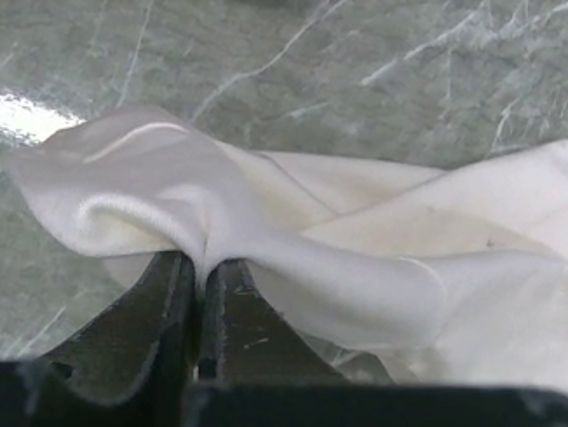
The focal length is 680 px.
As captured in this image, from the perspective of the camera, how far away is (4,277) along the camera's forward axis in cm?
32.8

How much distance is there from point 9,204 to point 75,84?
0.226 ft

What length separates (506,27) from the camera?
0.393m

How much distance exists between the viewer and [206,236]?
139mm

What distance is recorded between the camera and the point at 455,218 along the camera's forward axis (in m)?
0.356

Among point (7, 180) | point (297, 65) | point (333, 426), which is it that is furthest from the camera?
point (297, 65)

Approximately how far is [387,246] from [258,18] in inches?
5.43

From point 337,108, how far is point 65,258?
162 millimetres

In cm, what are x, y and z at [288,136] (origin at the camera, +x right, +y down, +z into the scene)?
(0.2, -4.1, 36.2)

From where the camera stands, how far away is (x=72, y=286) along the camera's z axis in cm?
33.5

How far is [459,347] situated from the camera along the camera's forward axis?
344 millimetres

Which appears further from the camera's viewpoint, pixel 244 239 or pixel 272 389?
pixel 244 239

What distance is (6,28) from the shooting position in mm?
331

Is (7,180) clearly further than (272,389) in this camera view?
Yes

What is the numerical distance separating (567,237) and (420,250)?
0.081 meters

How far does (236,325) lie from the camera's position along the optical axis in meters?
0.094

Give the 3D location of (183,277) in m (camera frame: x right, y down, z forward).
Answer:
(-0.017, 0.011, 0.114)

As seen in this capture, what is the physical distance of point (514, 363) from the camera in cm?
35.3

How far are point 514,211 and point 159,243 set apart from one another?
26.4 centimetres

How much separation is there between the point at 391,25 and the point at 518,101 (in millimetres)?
86

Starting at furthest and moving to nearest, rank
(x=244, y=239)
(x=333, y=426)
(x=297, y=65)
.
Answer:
(x=297, y=65), (x=244, y=239), (x=333, y=426)

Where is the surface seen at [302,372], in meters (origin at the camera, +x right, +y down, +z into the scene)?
(0.002, 0.018, 0.080)

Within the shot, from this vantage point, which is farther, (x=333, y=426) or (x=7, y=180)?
(x=7, y=180)
